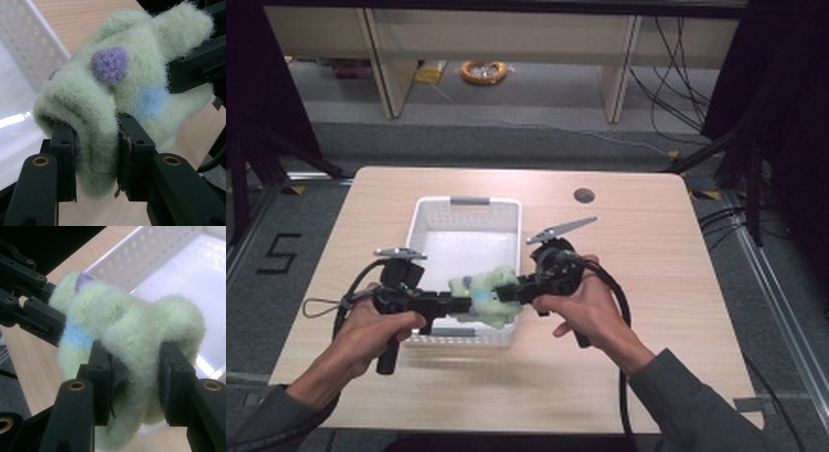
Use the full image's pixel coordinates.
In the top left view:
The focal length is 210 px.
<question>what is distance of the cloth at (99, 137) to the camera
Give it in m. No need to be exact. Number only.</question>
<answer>0.08</answer>
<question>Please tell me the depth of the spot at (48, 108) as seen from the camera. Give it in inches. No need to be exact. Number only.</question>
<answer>3</answer>
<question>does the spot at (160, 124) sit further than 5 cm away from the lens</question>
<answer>yes</answer>
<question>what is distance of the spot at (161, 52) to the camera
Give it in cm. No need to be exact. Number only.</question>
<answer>12</answer>
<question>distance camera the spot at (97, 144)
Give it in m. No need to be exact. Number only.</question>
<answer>0.08</answer>
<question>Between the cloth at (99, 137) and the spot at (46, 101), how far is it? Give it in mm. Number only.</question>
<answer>27</answer>
